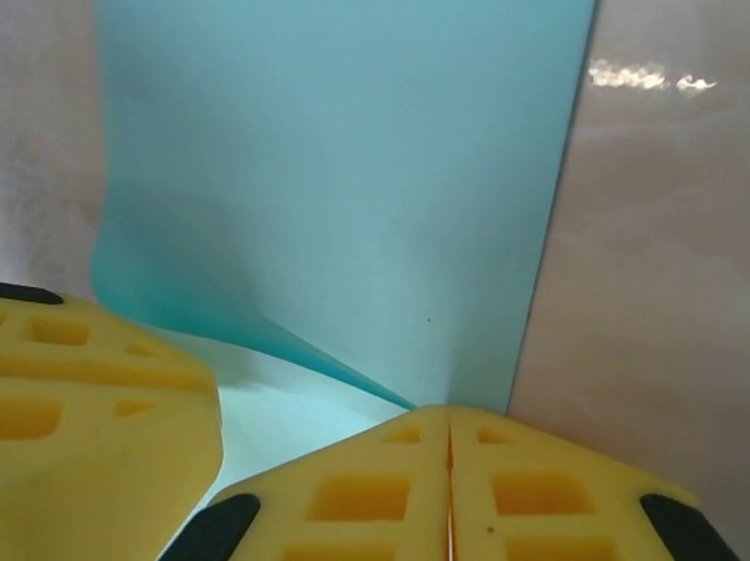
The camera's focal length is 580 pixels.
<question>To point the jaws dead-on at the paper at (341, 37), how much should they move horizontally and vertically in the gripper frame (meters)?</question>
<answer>0.016m to the left, 0.059m up</answer>
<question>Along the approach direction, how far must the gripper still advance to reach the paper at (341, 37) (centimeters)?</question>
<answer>1.7cm</answer>
